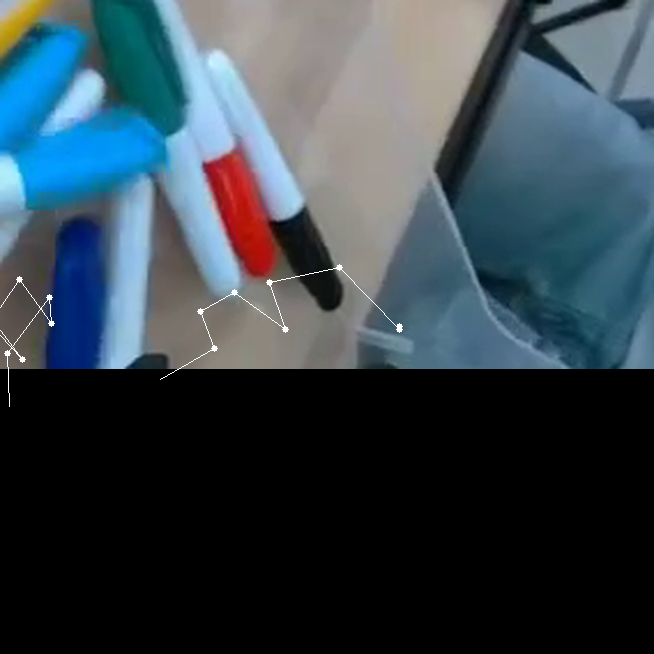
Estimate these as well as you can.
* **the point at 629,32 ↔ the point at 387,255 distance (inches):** 86.7
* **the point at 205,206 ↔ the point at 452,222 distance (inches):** 5.3
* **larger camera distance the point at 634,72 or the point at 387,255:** point at 634,72
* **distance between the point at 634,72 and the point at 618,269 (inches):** 69.9
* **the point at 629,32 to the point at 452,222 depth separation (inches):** 77.8
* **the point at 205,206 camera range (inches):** 7.4
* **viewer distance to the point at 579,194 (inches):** 27.4
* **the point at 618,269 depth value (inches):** 28.0
